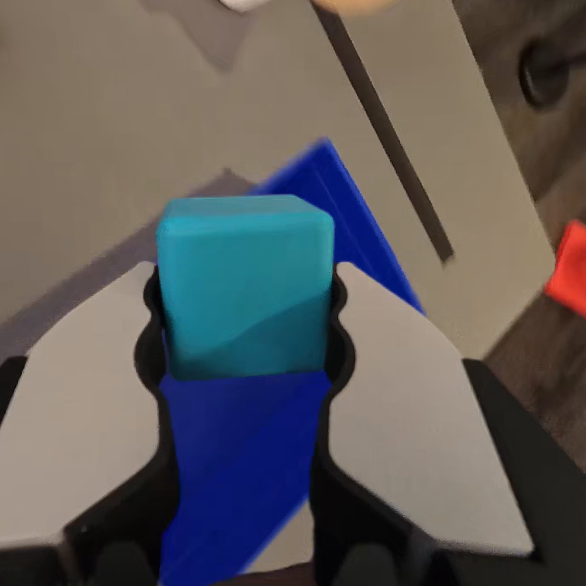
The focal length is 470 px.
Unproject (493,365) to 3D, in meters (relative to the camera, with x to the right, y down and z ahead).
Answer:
(0.686, 0.258, 1.719)

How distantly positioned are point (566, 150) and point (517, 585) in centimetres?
216.0

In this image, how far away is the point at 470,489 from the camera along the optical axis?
7.0 cm

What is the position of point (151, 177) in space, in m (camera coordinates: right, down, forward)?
(-0.119, -0.096, 0.384)

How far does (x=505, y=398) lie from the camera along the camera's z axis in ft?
0.28

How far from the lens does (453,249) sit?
0.57 metres

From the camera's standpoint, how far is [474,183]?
590 mm

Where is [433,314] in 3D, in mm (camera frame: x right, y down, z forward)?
(159, 26, 563)

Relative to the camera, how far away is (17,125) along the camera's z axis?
12.99 inches

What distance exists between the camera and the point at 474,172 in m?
0.59

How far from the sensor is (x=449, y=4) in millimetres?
556

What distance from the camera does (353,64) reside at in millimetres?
490

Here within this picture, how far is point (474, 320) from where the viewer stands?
23.59 inches
